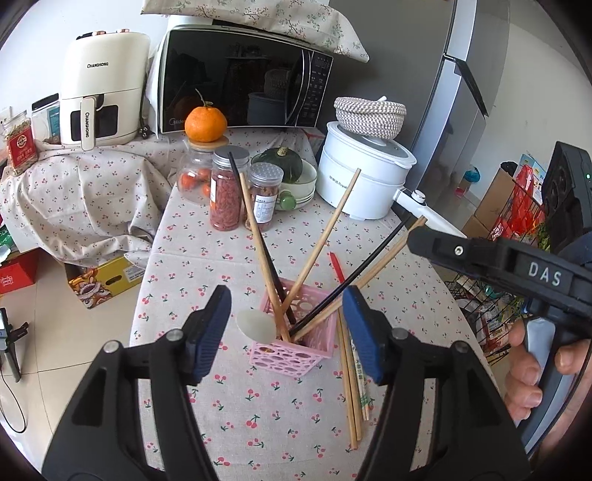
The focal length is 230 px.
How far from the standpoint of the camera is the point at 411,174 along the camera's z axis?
60.4 centimetres

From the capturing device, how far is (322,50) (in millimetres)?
472

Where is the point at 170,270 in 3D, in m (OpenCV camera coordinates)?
(-0.179, 0.059, 0.317)

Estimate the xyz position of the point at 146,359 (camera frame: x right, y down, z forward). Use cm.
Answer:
(-5.3, 4.8, 6.5)

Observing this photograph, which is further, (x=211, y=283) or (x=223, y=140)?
(x=223, y=140)

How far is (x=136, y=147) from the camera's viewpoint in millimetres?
418

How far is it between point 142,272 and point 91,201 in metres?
0.275

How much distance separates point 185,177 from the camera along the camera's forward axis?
432 mm

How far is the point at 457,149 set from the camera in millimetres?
658

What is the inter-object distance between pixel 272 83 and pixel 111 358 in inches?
23.53

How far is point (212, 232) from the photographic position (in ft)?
1.311

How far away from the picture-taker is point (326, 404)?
217 mm

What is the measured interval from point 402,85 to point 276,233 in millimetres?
594

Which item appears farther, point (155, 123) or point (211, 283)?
point (155, 123)

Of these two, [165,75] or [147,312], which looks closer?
[147,312]

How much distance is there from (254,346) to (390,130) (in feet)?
1.586

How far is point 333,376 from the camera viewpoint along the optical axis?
0.250 metres

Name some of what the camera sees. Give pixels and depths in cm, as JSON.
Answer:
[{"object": "pink perforated holder", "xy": [296, 346], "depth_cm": 18.1}, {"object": "cherry-print bench", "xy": [259, 414], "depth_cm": 19.7}, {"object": "white spoon", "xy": [255, 326], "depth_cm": 16.1}]
